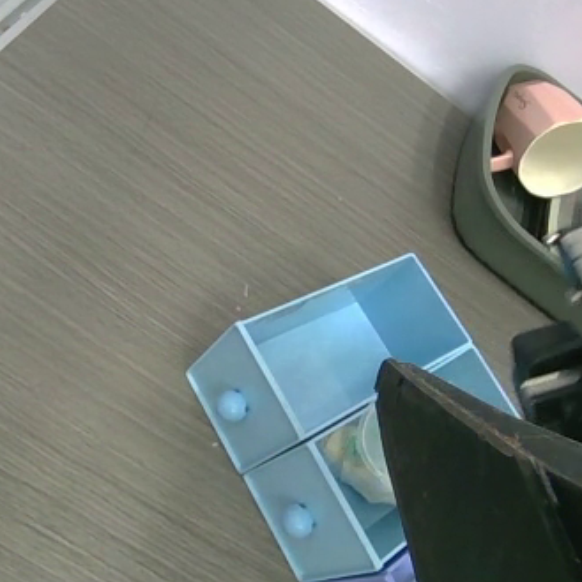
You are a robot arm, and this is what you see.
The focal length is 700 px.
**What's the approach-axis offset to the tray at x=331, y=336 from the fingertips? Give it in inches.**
roughly 8.6 inches

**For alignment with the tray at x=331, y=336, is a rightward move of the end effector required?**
yes

